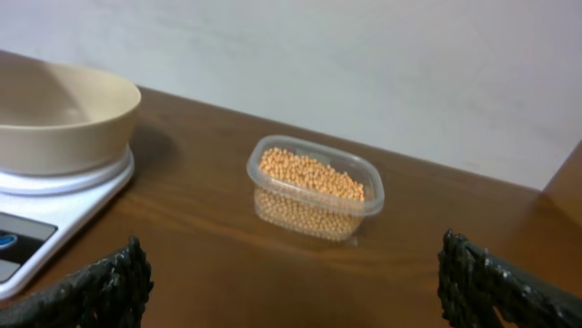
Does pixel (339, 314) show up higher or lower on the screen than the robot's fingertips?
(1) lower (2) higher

(1) lower

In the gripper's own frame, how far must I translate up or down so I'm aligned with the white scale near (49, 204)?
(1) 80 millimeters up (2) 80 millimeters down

(2) 80 millimeters down

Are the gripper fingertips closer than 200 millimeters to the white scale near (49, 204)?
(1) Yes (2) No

(2) No

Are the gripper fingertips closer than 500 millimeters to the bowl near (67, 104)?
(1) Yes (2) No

(1) Yes

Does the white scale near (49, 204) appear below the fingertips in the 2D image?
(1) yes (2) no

(2) no

